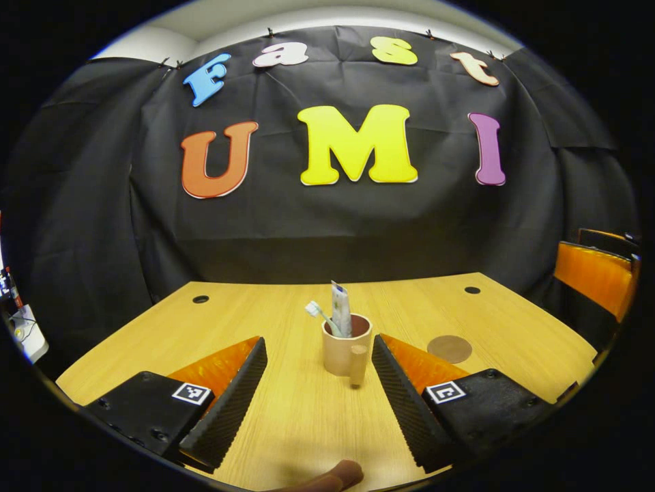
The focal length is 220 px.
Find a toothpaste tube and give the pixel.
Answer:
(340,301)

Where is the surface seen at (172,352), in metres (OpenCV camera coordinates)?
(-0.280, 0.219, 0.276)

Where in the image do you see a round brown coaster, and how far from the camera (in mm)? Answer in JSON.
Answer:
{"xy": [449, 348], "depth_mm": 293}

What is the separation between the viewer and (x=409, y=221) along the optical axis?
59.0cm

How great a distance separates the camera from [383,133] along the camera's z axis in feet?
1.827

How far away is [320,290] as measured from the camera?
582 mm

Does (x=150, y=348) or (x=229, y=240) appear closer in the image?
(x=150, y=348)

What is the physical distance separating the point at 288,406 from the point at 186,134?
35.15 inches

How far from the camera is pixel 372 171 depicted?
0.578 metres

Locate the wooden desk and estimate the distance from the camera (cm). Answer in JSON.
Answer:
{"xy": [271, 321], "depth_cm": 42.3}

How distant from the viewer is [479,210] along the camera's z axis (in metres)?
0.572

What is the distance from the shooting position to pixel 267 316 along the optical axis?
0.444 meters

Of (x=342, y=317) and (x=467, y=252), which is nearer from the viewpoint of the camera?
(x=342, y=317)

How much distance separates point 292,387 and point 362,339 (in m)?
0.128

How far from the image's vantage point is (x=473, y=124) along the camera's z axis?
0.492 metres

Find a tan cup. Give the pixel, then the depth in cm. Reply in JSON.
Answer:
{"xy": [342, 344], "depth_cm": 25.2}

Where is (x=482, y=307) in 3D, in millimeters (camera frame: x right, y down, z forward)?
(368, 162, 401)

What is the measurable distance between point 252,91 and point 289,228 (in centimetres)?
58.5

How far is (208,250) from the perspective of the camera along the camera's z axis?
61.9cm

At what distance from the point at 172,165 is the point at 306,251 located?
1.913 feet
